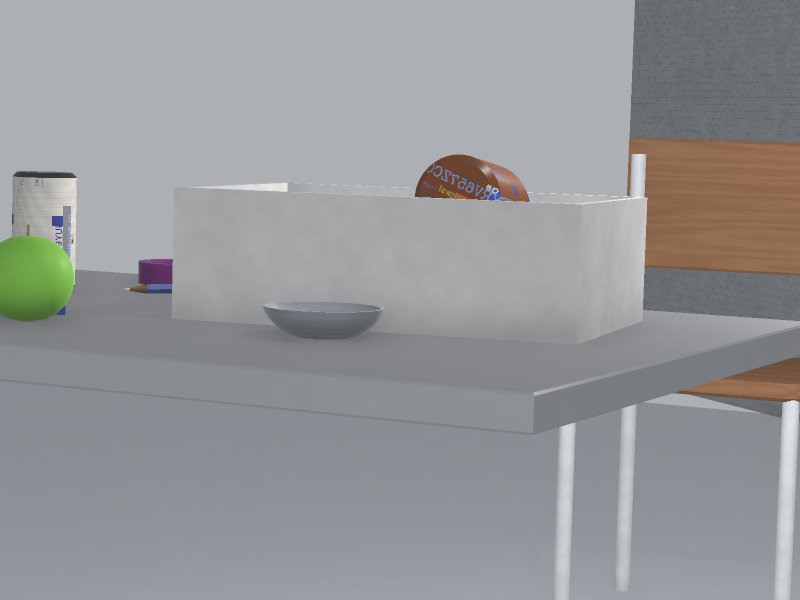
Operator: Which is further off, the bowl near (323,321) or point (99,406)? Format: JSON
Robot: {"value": "point (99,406)"}
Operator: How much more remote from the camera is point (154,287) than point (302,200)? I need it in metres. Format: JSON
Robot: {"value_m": 0.30}
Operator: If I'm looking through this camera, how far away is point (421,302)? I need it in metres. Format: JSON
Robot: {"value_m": 1.83}
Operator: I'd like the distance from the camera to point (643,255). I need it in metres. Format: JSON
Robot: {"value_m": 2.02}
